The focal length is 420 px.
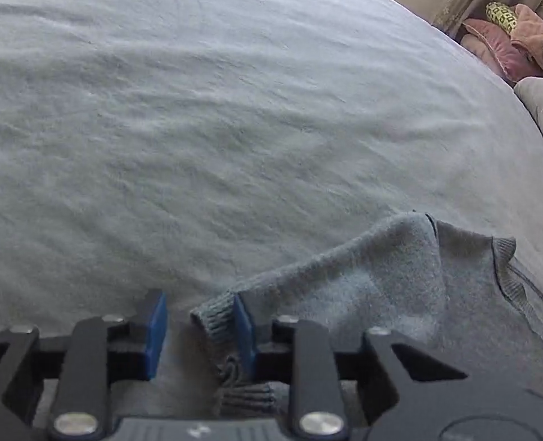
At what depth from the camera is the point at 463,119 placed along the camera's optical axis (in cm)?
55.5

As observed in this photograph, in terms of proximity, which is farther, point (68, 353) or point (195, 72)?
point (195, 72)

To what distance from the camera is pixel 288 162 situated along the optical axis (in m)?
0.256

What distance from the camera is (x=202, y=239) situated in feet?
0.605

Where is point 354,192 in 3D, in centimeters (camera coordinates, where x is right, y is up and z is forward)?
(5.5, 1.8, 27.3)

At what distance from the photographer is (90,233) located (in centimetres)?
15.5

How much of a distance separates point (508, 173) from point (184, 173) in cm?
49.3

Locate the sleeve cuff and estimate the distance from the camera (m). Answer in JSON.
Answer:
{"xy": [210, 315], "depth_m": 0.155}

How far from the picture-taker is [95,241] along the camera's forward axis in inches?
6.10

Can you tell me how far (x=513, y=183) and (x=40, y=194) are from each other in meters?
0.549

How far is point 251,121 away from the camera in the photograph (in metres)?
0.263

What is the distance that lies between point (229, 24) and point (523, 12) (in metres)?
1.763

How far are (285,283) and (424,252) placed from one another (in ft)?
0.344

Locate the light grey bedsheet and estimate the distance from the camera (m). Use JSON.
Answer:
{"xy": [34, 87], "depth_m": 0.189}

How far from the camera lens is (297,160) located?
0.261m

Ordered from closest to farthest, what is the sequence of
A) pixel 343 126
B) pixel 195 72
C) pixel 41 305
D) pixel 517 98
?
pixel 41 305 → pixel 195 72 → pixel 343 126 → pixel 517 98

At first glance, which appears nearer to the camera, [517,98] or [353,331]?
[353,331]

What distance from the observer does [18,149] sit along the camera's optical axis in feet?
0.528

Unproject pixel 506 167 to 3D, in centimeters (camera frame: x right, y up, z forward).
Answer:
(33.8, 6.9, 52.8)
